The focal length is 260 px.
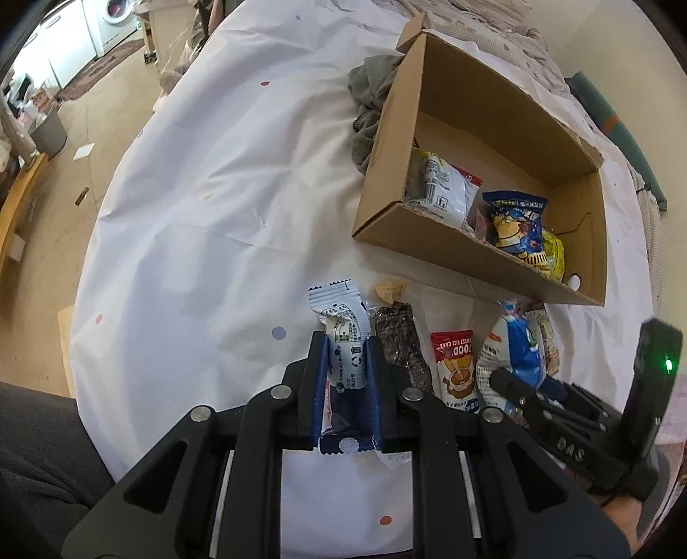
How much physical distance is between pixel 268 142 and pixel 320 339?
0.209 m

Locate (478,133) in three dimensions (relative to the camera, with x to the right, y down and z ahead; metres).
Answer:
(0.161, -0.171, 0.255)

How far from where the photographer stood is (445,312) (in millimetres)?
224

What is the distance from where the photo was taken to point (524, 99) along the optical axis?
0.174 meters

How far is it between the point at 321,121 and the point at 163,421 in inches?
12.58

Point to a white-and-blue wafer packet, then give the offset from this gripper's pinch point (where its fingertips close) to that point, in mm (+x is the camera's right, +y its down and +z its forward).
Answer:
[343, 339], offset (0, -6, -12)

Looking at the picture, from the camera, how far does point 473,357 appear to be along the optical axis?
21.6 centimetres

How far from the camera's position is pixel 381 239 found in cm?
20.2

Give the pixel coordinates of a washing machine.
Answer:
(115, 13)

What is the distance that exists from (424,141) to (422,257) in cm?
13.4

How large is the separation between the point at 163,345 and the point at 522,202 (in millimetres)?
356

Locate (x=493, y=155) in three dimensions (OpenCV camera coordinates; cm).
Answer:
(18.7, -15.2, 27.2)

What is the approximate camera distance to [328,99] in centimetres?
26.4

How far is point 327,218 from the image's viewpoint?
221 mm

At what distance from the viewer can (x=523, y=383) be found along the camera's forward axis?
0.473ft

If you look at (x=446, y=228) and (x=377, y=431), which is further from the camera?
(x=446, y=228)

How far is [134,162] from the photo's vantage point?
0.601 ft

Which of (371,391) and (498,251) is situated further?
(498,251)

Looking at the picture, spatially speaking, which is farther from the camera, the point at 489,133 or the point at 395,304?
the point at 489,133
